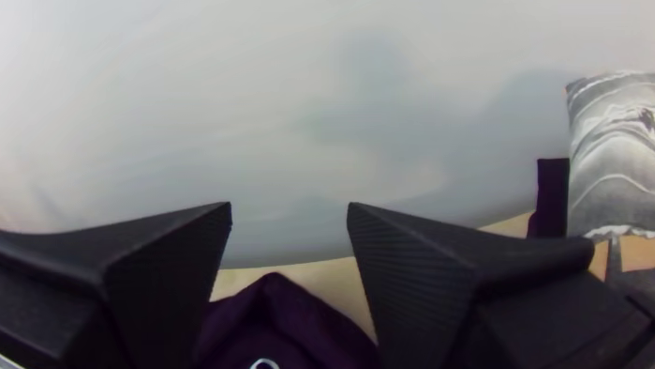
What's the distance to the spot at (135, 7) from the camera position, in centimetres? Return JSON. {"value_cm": 25.2}
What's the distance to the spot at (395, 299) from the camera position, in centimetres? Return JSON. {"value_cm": 7.8}
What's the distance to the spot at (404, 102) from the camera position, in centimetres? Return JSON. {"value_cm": 33.8}
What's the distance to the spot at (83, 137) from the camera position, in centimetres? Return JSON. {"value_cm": 38.3}
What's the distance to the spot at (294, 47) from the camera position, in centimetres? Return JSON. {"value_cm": 29.4}
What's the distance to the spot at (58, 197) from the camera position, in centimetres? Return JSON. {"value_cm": 50.5}
